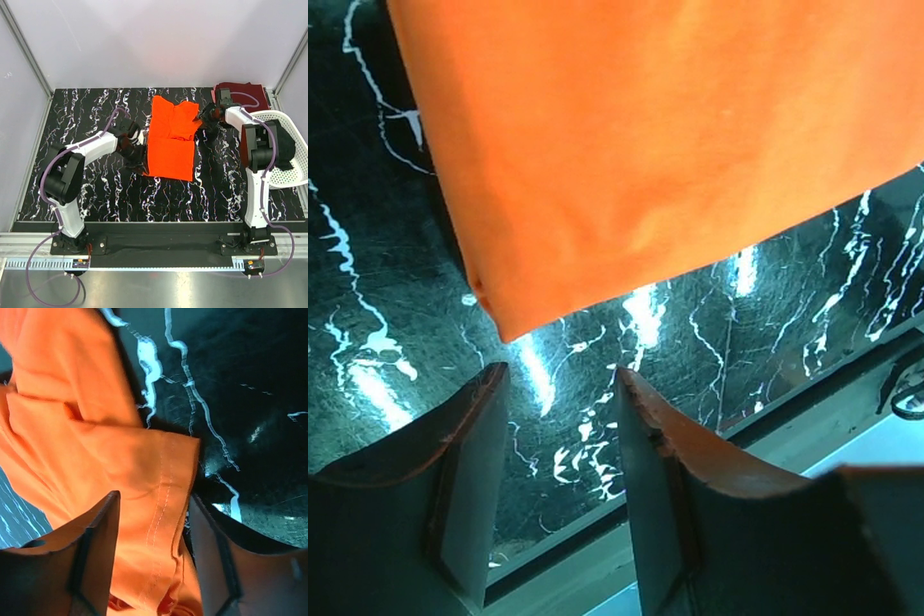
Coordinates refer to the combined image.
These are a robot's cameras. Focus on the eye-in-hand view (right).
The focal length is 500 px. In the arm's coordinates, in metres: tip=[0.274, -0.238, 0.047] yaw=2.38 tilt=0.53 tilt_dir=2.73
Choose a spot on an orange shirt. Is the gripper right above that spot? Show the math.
Orange shirt: pixel (669, 128)
Spot straight below the gripper: (512, 309)
Gap right in the image ≈ 0.038 m
Gap up in the image ≈ 0.065 m
Image right, in the arm's axes = (cos(yaw), sin(yaw)) = (cos(2.38), sin(2.38)) = (-0.724, 0.690)
Image up, in the arm's axes = (-sin(yaw), cos(yaw)) = (-0.690, -0.724)
Move = gap right * image right + gap up * image up = 0.038 * (-0.724, 0.690) + 0.065 * (-0.690, -0.724) = (-0.072, -0.021) m
Target = tip + move = (0.274, -0.238) + (-0.072, -0.021) = (0.202, -0.259) m
Distance to move = sqrt((-0.072)^2 + (-0.021)^2) = 0.075 m
Lined up (within 0.02 m)? 0.075 >= 0.02, so no
